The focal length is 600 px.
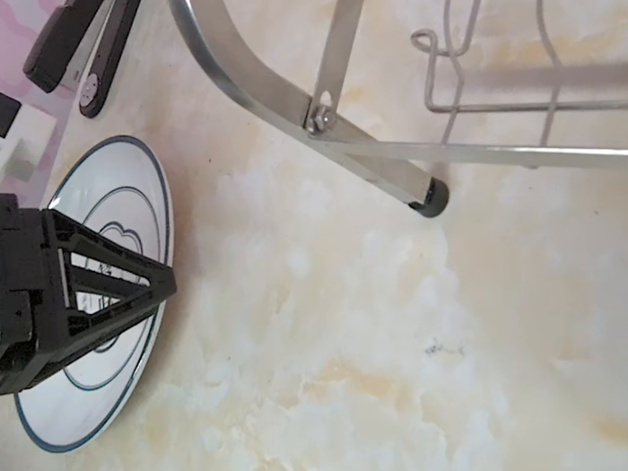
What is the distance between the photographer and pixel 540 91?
0.786 feet

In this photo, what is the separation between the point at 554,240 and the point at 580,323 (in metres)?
0.029

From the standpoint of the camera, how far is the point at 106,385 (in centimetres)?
38.5

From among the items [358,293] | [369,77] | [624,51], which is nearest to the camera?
[624,51]

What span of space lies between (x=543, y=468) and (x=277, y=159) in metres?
0.194

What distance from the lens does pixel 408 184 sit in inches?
9.58

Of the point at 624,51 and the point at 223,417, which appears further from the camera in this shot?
the point at 223,417

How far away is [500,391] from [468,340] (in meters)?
0.021

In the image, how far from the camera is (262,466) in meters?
0.292

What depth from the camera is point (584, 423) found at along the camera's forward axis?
0.205 meters

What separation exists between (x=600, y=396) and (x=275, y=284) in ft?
0.526

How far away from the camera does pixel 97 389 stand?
1.283ft

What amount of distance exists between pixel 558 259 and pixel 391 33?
138 millimetres

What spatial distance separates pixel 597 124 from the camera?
221mm

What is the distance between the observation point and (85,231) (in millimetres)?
300

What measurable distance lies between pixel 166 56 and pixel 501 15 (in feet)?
0.909

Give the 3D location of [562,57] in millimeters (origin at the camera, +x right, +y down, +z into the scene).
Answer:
(97, -66, 236)

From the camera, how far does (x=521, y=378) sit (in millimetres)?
221

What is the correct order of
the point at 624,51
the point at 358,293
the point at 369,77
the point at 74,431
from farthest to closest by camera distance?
the point at 74,431, the point at 369,77, the point at 358,293, the point at 624,51

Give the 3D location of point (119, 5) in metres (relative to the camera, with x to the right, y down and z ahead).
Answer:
(-0.171, -0.189, 0.508)

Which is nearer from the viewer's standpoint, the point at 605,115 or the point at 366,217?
the point at 605,115

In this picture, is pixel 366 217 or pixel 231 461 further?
pixel 231 461

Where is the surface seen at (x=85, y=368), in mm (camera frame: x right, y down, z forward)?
(-154, 83, 406)
